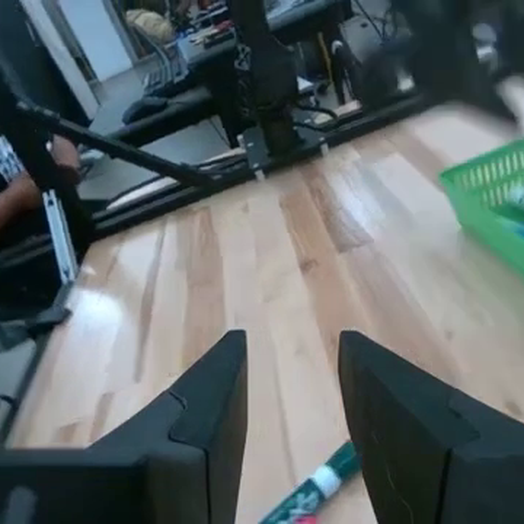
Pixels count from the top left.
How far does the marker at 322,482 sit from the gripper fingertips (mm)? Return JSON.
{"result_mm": 218}
